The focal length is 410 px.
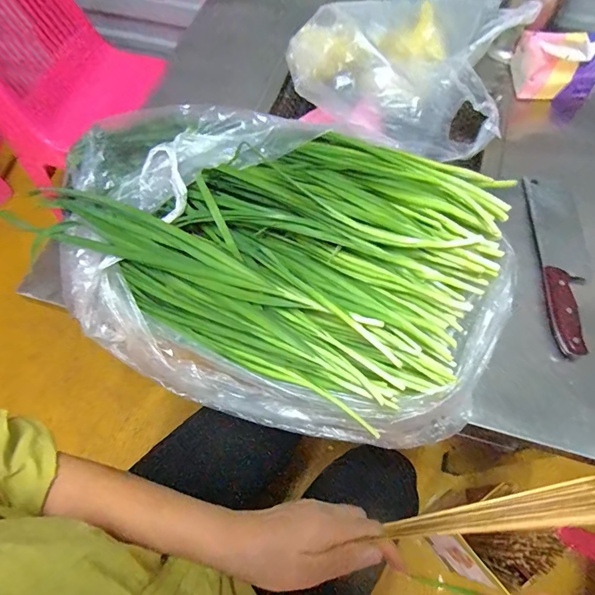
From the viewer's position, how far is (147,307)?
46.6 centimetres

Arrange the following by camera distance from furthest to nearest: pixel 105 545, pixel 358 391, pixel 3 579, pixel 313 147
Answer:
1. pixel 313 147
2. pixel 358 391
3. pixel 105 545
4. pixel 3 579

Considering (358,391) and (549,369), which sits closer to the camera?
(358,391)

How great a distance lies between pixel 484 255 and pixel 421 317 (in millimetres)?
91

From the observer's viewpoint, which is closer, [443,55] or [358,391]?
[358,391]

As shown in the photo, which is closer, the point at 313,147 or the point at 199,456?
the point at 313,147

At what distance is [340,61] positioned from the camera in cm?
62.2

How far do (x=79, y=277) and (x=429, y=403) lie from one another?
0.397 m

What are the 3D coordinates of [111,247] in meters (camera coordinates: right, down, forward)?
(-0.205, -0.054, 0.459)

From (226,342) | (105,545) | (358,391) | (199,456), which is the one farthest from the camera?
(199,456)

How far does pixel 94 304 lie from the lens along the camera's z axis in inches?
18.82

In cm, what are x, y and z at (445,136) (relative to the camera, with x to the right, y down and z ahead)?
(21.9, -23.5, 61.9)

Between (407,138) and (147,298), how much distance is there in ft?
1.482

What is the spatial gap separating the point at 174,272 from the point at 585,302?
0.530 metres

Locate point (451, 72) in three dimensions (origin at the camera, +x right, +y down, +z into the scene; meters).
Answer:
(0.230, -0.334, 0.638)

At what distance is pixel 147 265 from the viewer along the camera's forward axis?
1.495 ft

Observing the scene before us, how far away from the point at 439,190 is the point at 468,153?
8.70 inches

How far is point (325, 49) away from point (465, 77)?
214 mm

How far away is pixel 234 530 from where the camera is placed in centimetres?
29.9

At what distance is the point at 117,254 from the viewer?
45.9 centimetres

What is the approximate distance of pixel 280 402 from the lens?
0.435m

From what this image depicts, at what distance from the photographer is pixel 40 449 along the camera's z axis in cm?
30.9

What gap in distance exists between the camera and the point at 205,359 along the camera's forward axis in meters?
0.439
